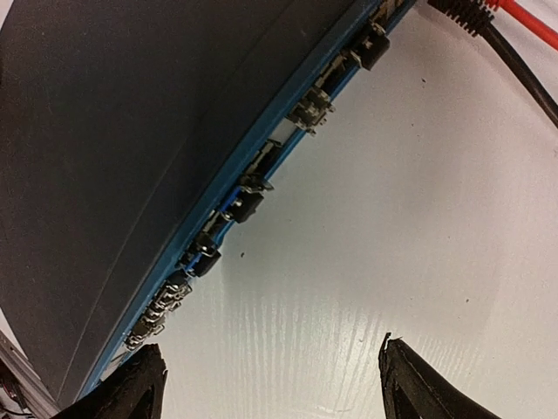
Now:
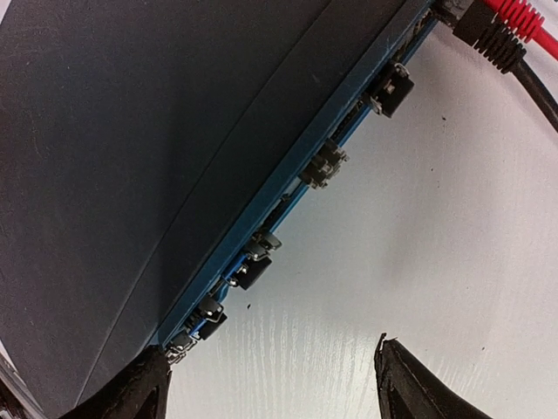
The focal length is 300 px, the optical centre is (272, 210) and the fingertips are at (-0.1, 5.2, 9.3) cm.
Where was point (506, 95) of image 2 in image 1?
[478, 57]
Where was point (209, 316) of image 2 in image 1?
[204, 251]
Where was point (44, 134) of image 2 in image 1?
[58, 95]
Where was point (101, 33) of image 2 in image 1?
[111, 3]
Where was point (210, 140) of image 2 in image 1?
[212, 83]
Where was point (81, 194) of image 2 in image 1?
[92, 142]
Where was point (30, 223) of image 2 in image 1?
[39, 179]
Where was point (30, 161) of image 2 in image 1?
[44, 120]
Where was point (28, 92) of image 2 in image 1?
[43, 60]
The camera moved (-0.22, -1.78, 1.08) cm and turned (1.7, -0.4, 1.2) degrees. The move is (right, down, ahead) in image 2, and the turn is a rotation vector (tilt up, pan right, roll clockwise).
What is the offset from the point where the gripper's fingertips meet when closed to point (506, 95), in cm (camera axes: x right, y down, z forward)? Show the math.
In image 1: (478, 57)
Lens distortion: too large to triangulate
Depth by eye: about 8.5 cm
Right of the camera: about 9.0 cm
Down from the camera: about -4.4 cm
From the fingertips = (right, down, depth) - fingertips = (9.0, -4.4, 8.5) - (-0.1, 5.2, 9.3) = (9.1, -9.6, -0.8) cm
If I closed now, would that point be between the fingertips? no
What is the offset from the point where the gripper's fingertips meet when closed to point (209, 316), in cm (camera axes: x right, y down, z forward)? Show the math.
In image 1: (204, 251)
Lens distortion: small
Corrected for the turn = (204, 251) rotated by (-1.7, 0.4, -1.2) degrees = (207, 261)
Disparity in y = 261 - 316 = -55 px
Pixels from centre = 261 - 210 = 51 px
Depth = (focal length * move down - pixels from centre * move ahead) / disparity = (300 * (-1.78) - 51 * 1.08) / (-55) = (-534 - 55.08) / (-55) = -589.08 / (-55) = 10.7 cm
Right of the camera: about -2.4 cm
Down from the camera: about 4.0 cm
From the fingertips = (right, down, depth) - fingertips = (-2.4, 4.0, 10.7) - (-0.1, 5.2, 9.3) = (-2.3, -1.2, 1.4) cm
If I closed now, would that point be between the fingertips? no
